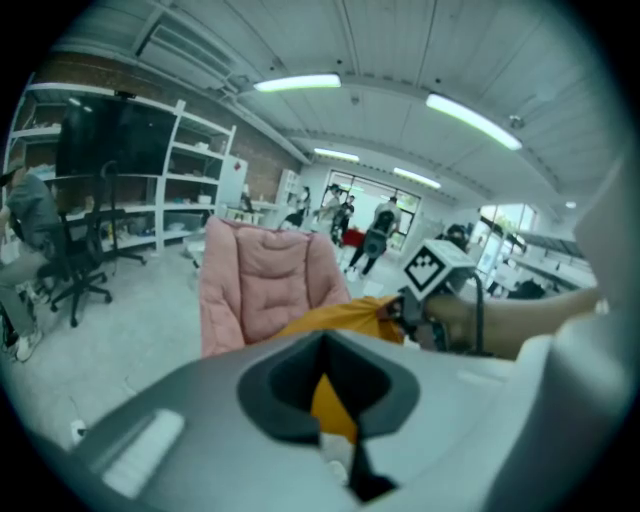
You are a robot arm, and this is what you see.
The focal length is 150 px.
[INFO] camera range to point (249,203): 6 feet
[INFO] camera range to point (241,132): 8 feet
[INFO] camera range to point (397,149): 9 feet
